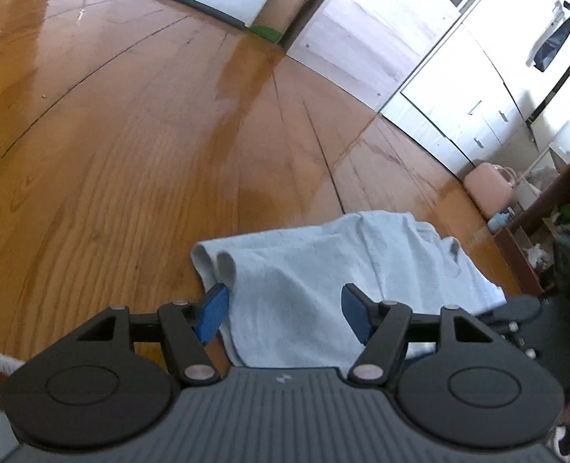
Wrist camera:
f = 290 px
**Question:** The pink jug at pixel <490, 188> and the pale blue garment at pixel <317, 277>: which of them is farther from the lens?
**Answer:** pink jug

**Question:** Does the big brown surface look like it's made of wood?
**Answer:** Yes, it does

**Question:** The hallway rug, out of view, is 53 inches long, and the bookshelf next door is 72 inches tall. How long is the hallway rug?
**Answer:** 53 inches

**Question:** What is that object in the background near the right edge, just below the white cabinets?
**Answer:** A pink jug-like container

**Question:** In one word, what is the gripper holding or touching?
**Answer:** Cloth

